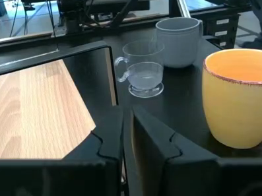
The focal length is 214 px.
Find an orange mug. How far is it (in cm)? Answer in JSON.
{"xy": [248, 101], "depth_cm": 21.8}
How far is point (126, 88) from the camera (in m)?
0.42
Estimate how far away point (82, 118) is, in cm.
29.0
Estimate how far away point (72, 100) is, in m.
0.33
